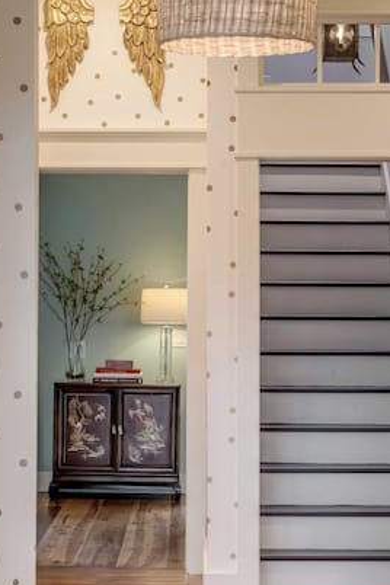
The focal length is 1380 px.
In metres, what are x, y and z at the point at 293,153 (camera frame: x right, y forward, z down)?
(0.42, 5.95, -0.60)

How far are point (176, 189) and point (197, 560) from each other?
412 centimetres

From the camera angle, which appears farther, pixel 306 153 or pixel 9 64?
pixel 306 153

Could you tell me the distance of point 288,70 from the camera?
21.4ft

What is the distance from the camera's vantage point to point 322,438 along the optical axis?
6886mm

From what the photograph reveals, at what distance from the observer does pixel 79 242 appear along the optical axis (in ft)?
33.9

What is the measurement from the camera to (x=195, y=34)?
355cm

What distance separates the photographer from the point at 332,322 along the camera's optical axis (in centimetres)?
756

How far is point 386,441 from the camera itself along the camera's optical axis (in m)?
6.89

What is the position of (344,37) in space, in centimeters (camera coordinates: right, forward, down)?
(67, 624, -116)

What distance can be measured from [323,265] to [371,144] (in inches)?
87.2

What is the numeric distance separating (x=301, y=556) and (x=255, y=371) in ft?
3.07

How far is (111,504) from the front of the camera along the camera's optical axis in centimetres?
936

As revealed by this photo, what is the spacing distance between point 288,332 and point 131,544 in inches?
57.8

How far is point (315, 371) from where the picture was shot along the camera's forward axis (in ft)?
24.1

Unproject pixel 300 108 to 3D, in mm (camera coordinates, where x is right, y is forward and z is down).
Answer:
(453, 5940, -792)

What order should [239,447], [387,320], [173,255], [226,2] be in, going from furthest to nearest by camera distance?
1. [173,255]
2. [387,320]
3. [239,447]
4. [226,2]

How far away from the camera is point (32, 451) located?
4.70 meters

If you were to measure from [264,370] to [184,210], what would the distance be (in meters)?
3.19

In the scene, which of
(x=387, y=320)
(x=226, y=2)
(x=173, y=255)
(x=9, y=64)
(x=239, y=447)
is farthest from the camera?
(x=173, y=255)

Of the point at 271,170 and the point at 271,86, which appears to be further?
the point at 271,170

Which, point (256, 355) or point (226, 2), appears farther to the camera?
point (256, 355)

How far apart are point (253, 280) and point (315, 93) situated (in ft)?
2.76
